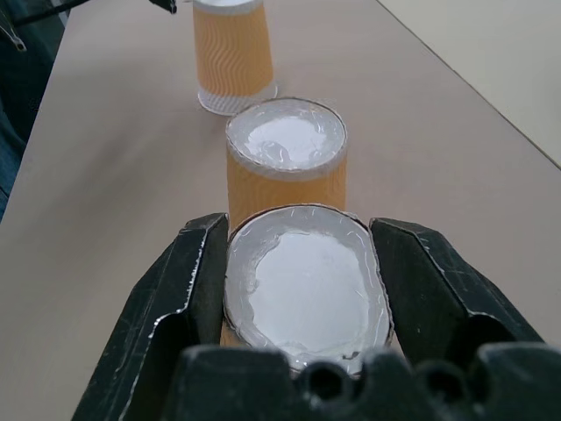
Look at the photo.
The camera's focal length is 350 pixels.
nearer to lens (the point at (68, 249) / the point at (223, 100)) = The point at (68, 249)
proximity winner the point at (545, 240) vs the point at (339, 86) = The point at (545, 240)
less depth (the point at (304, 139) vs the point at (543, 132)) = The point at (304, 139)
